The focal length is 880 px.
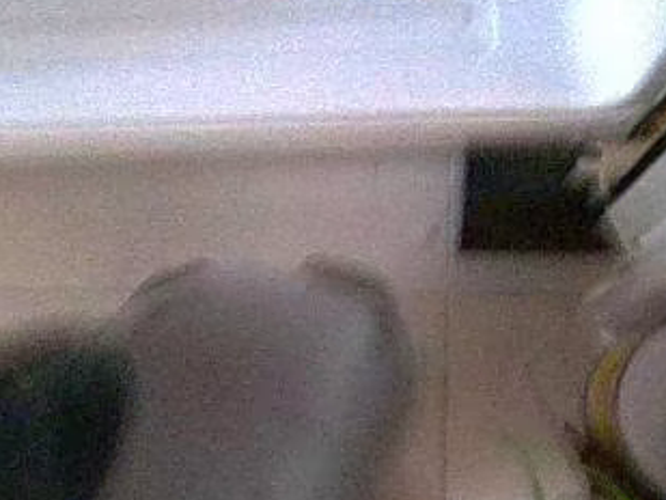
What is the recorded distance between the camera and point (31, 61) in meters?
0.434

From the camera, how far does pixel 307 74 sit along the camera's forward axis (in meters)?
0.423

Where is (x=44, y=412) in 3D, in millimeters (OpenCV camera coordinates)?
(-26, 15, 78)

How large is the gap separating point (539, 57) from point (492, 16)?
0.029m

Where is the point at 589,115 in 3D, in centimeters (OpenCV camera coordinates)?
(11.9, -6.2, 41.1)

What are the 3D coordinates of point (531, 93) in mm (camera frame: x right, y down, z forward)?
(92, -71, 412)

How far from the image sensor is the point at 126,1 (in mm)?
431

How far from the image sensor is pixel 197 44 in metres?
0.426

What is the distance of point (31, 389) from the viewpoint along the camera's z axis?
7.8cm

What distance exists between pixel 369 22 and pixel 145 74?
0.358ft

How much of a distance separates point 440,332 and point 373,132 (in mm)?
128

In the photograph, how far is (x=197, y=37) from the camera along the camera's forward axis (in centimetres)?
42.7

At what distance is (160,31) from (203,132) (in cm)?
5.3

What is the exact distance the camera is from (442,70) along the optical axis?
418 mm

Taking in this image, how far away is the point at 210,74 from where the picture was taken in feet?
1.394

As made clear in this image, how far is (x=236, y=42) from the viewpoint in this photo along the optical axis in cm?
42.6

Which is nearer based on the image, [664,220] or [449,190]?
[664,220]

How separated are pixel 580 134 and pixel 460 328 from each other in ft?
0.417

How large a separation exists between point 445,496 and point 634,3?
0.277m
